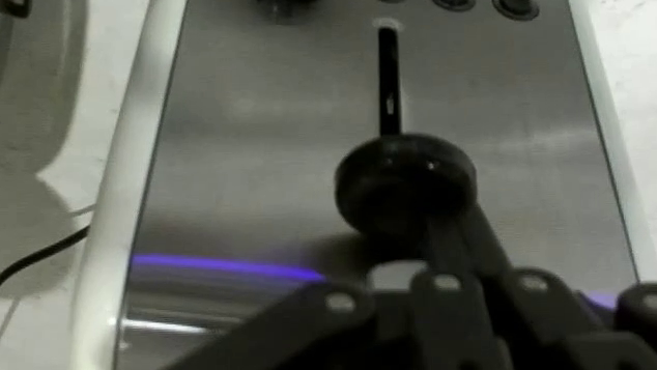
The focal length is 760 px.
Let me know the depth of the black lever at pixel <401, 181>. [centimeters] Close to 16.6 cm.
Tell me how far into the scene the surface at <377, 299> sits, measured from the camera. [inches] That's 5.2 in.
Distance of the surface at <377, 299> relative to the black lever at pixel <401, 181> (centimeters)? About 4.1 cm apart.
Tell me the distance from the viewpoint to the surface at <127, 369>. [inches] I'd estimate 7.1 in.
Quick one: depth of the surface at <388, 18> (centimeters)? The camera is 24.7 cm from the surface at <388, 18>.
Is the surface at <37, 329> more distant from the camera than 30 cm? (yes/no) yes
